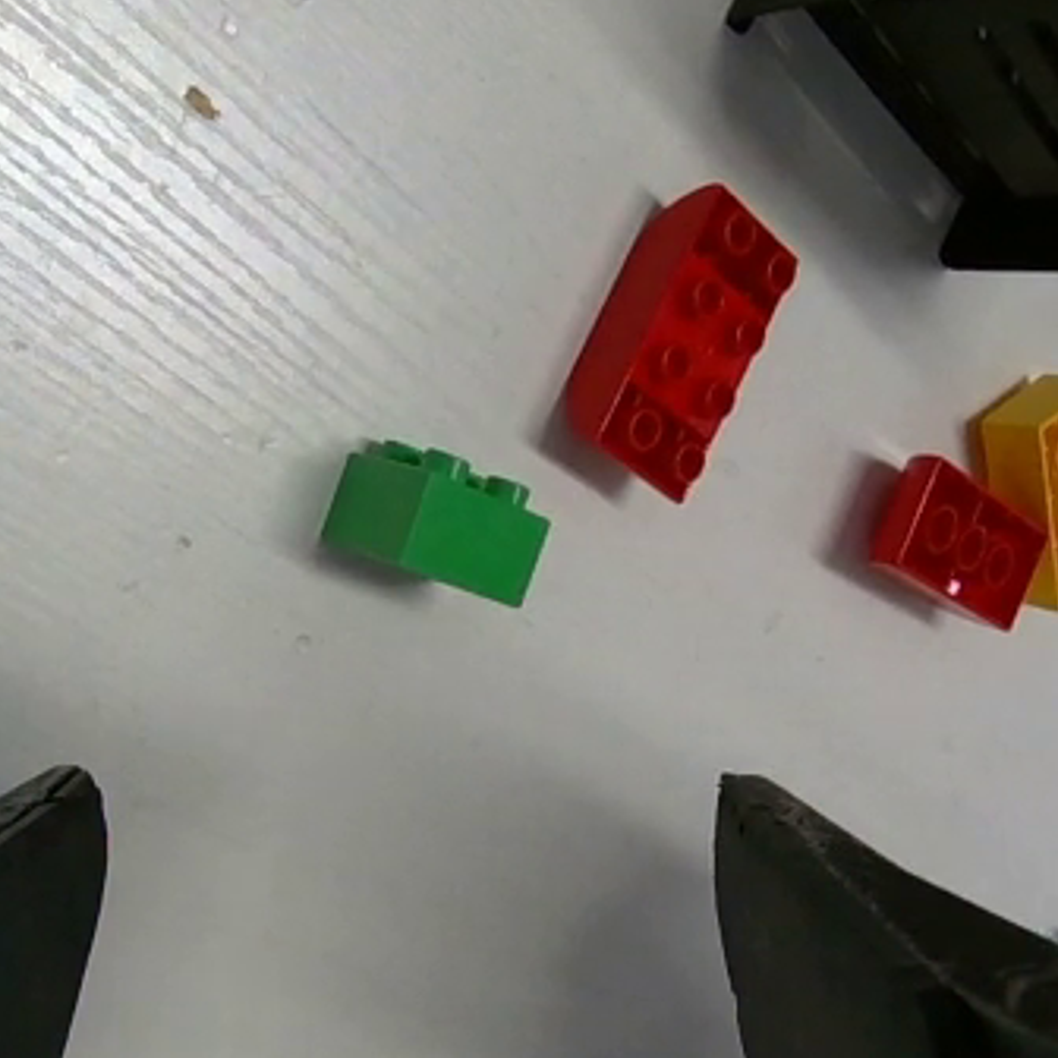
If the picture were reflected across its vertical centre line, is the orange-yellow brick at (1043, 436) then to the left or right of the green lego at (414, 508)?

left

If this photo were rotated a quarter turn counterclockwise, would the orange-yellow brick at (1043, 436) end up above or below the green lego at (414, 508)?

above

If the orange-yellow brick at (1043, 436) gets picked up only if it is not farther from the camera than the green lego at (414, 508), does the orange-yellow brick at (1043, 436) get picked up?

no

